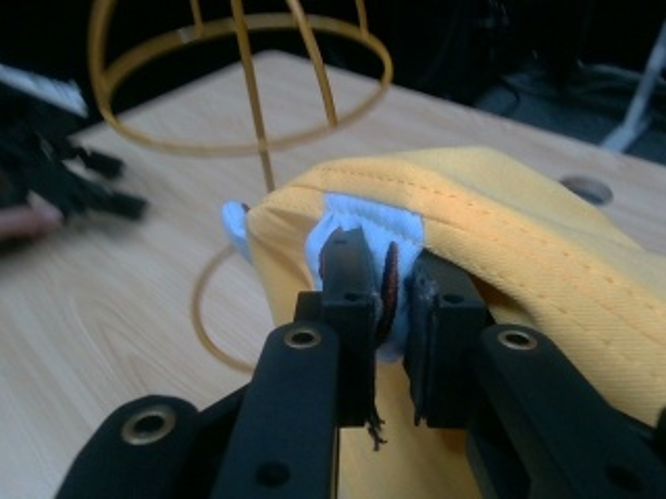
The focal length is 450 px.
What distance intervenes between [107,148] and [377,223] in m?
0.552

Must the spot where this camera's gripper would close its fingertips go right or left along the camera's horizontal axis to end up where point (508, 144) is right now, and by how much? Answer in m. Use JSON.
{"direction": "right", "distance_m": 0.189}

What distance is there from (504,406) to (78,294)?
40.3 centimetres

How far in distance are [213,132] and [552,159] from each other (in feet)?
1.314

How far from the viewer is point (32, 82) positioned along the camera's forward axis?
380 mm

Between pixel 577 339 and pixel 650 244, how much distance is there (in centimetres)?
37.0

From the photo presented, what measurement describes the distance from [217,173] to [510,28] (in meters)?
1.845

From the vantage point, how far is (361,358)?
0.262ft

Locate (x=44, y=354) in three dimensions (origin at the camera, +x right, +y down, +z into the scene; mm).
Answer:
(-217, 79, 342)

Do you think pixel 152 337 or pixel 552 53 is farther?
pixel 552 53

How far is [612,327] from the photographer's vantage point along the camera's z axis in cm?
8.3

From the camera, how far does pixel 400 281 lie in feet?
0.317

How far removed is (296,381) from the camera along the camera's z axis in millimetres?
62

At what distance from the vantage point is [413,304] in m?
0.091

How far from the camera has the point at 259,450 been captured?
0.050 m

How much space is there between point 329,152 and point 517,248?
445mm

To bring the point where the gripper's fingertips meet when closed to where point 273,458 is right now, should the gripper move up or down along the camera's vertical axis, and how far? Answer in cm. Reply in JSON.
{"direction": "down", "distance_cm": 1.6}

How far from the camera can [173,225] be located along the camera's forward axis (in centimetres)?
44.3

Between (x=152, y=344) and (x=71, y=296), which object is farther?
(x=71, y=296)

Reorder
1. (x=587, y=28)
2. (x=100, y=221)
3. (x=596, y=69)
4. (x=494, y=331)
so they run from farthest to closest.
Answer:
(x=596, y=69) → (x=587, y=28) → (x=100, y=221) → (x=494, y=331)

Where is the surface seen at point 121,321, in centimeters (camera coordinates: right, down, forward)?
(-16.8, 5.7, 36.1)

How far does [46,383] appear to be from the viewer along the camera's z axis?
12.75 inches

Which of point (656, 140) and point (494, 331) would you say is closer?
point (494, 331)

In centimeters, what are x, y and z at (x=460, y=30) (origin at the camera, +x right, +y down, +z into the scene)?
(44.7, -76.7, 156.5)

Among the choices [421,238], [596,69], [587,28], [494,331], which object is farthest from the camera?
[596,69]

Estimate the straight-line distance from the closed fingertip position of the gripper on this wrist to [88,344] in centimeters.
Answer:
31.3

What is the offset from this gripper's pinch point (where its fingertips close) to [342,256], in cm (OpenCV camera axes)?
(-0.8, -0.5, -1.8)
